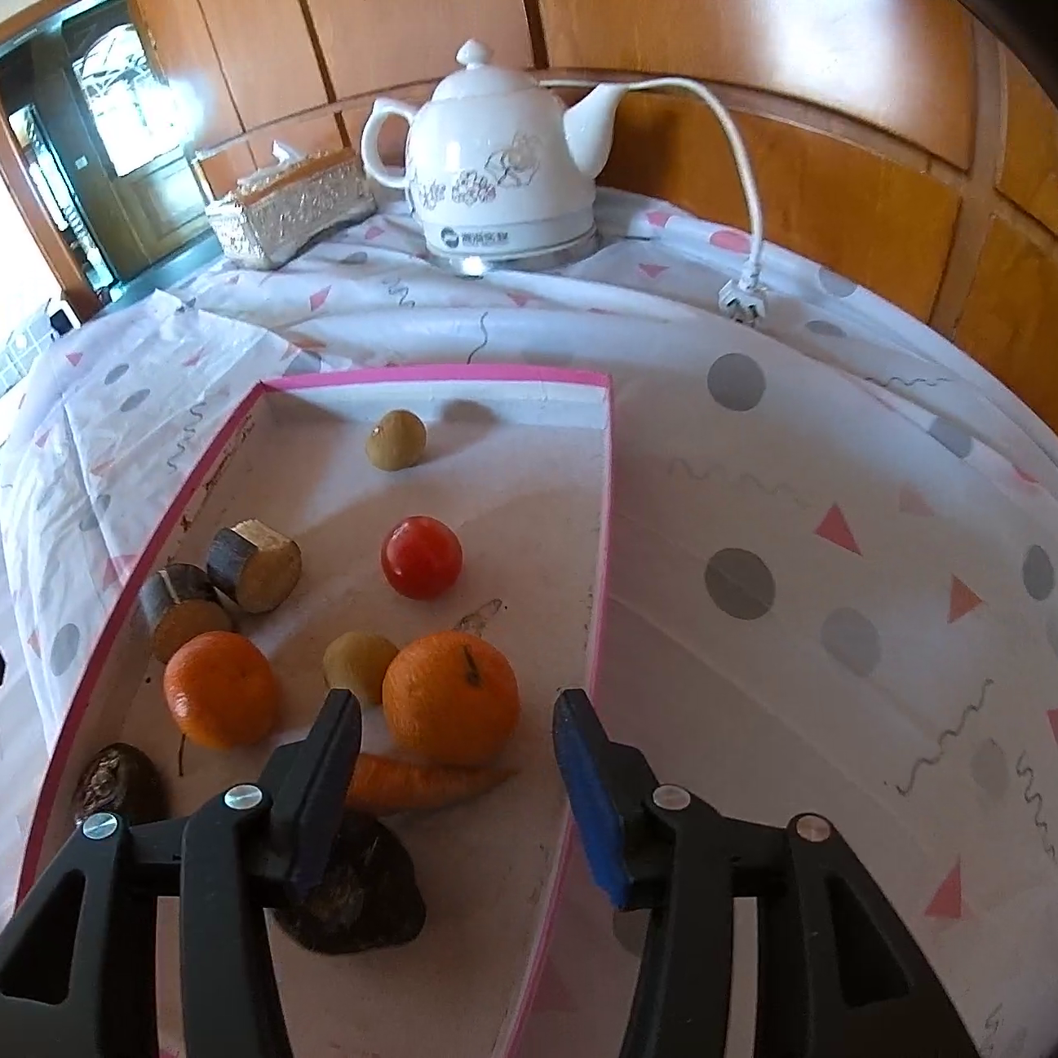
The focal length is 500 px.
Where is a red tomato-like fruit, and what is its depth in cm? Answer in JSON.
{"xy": [422, 555], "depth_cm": 17.4}
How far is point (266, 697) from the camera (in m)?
0.158
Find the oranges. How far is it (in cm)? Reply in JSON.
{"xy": [452, 699], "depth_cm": 13.4}
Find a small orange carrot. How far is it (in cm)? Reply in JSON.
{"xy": [425, 781], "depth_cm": 14.0}
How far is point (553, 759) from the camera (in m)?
0.148
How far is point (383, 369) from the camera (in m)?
0.239
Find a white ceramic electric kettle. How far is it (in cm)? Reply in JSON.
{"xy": [507, 160], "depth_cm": 26.4}
